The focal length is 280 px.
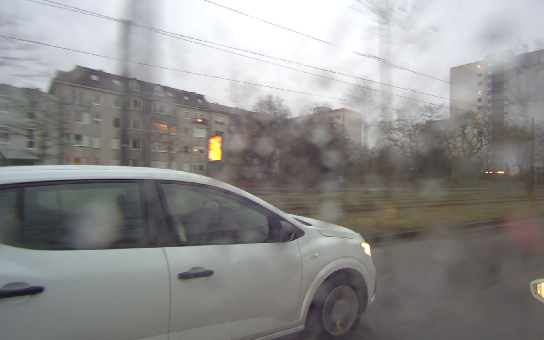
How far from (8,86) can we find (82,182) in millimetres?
42689

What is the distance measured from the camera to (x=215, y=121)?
5162 centimetres

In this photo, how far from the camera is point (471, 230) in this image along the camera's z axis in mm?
7755

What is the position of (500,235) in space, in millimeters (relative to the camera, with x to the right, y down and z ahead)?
(5541, 1489, 6818)

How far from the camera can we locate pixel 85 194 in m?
1.70

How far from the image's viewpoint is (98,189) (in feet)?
5.68

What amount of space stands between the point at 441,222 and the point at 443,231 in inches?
14.9

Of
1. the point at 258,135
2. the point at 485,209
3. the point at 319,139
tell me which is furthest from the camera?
the point at 319,139

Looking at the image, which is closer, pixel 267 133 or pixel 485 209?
pixel 485 209

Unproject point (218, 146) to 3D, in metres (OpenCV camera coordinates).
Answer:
(-5.89, -2.55, 29.61)

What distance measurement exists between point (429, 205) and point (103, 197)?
1329cm

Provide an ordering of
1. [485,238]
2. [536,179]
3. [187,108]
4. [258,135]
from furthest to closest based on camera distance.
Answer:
[536,179] → [187,108] → [258,135] → [485,238]

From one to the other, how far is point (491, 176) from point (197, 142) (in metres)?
52.2

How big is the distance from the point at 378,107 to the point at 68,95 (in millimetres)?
42205

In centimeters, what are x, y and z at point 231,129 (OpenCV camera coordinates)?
(-820, -799, 5386)

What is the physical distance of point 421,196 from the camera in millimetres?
17873

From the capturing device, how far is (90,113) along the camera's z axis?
38401 millimetres

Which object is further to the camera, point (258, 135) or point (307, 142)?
point (307, 142)

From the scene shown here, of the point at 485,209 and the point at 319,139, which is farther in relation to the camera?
the point at 319,139

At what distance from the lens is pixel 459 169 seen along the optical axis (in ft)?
162

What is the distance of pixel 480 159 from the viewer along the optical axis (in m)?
50.8

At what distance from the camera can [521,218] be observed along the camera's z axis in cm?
975

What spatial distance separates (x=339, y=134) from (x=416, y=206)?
83.6ft
